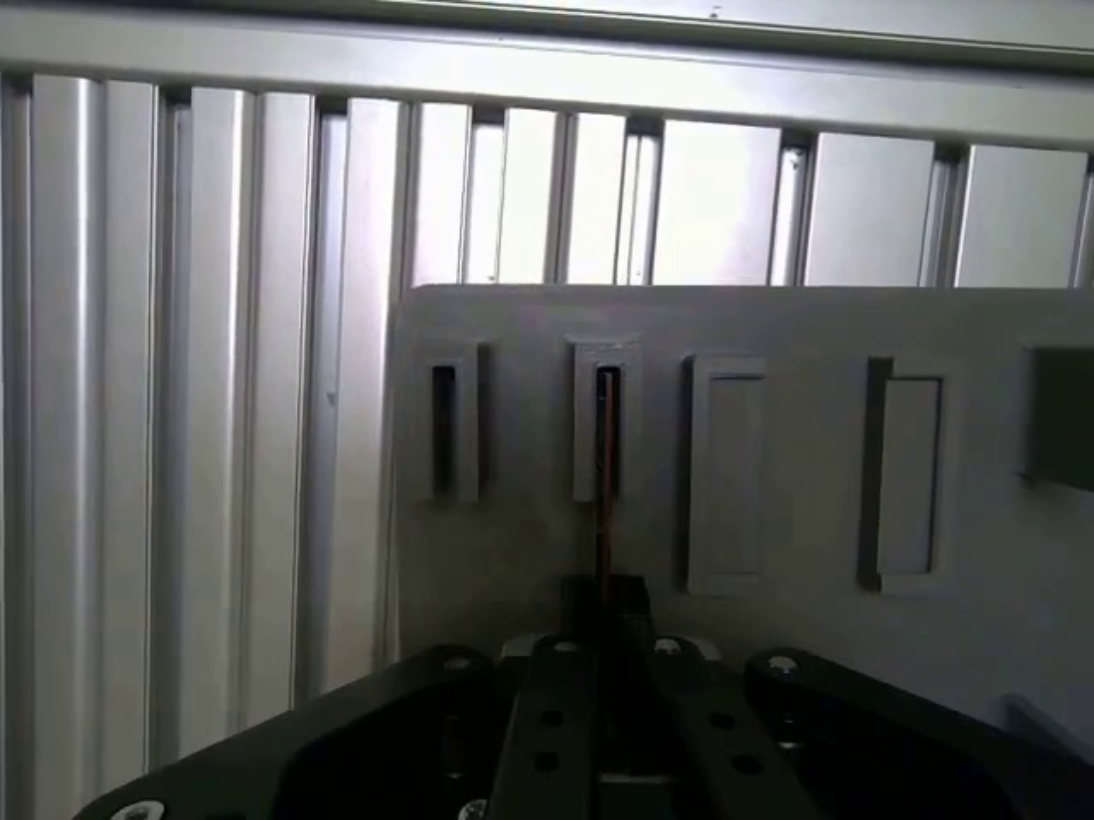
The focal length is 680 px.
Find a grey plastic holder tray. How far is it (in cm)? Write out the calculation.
Position in the image: (826, 496)
Edge pixels: (743, 657), (746, 289)
Apparent span = sqrt((746 - 743)^2 + (657 - 289)^2) = 368 px
Physical span: about 9.3 cm
Distance = focal length * physical span / apparent span = 680 * 9.3 / 368 = 17.2 cm
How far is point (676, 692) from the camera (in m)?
0.101
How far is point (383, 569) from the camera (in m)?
0.179
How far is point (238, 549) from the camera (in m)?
0.180
